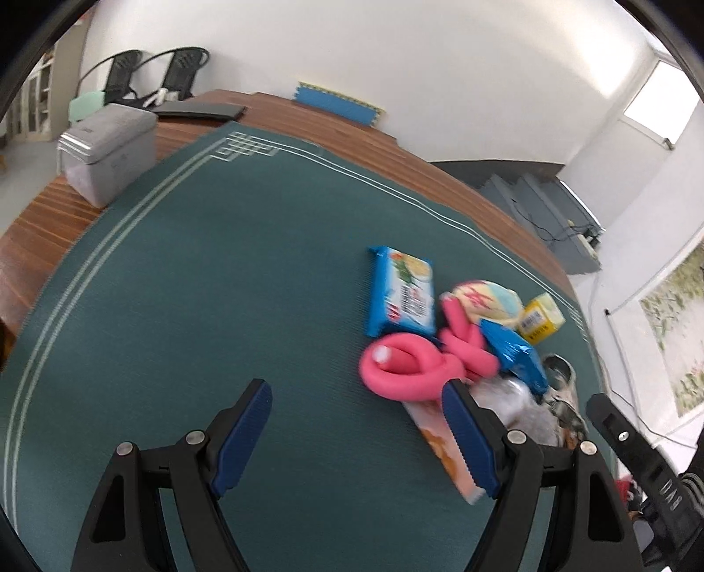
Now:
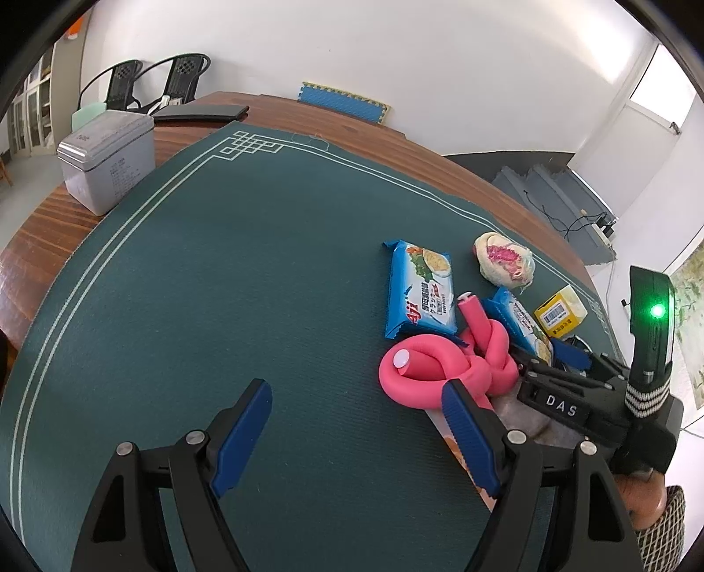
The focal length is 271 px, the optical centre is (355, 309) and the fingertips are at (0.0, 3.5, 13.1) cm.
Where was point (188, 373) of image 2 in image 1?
[185, 366]
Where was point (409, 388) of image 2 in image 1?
[388, 381]
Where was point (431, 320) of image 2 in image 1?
[410, 321]
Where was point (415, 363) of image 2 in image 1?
[394, 358]
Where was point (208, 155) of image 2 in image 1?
[206, 155]
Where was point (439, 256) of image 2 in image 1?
[421, 262]
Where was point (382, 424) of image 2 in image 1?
[362, 414]
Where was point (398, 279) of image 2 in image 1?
[381, 282]
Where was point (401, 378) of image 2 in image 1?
[381, 372]
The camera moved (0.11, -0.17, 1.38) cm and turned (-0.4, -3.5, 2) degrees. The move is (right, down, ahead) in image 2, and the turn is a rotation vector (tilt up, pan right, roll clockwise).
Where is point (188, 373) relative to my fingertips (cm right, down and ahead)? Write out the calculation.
In image 1: (185, 366)
Lens distortion: large, but it has little effect on this depth
Without the rotation = (185, 366) rotated by (0.4, 3.5, -2) degrees = (209, 367)
Shift in x = 209 − 188 = 21 px
Pixels from centre = 209 − 355 = -146 px
Depth = (focal length × move right − pixels from centre × move ahead) ÷ shift = (271 × 0.11 − (-146) × 1.38) ÷ 21 = (29.81 − (-201.48)) ÷ 21 = 231.29 ÷ 21 = 11.0 cm
Right of the camera ≈ -8.0 cm
Down from the camera ≈ 3.1 cm
Offset = (right, down, depth) − fingertips = (-8.0, 3.1, 11.0) − (0.0, 3.5, 13.1) = (-8.0, -0.4, -2.1) cm
Would the fingertips close on that exact spot? no
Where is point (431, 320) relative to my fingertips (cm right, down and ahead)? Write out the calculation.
In image 1: (410, 321)
Lens distortion: small
Without the rotation = (410, 321) rotated by (0.4, 3.5, -2) degrees = (428, 317)
Shift in x = 428 − 431 = -3 px, too small to triangulate
Depth by eye ≈ 16.4 cm
Right of the camera = (x − centre x) × depth ÷ focal length = (431 − 355) × 16.4 ÷ 271 = 4.6 cm
Down from the camera = (y − centre y) × depth ÷ focal length = (320 − 309) × 16.4 ÷ 271 = 0.7 cm
Offset = (right, down, depth) − fingertips = (4.6, 0.7, 16.4) − (0.0, 3.5, 13.1) = (4.6, -2.8, 3.3) cm
Would the fingertips close on that exact spot? no
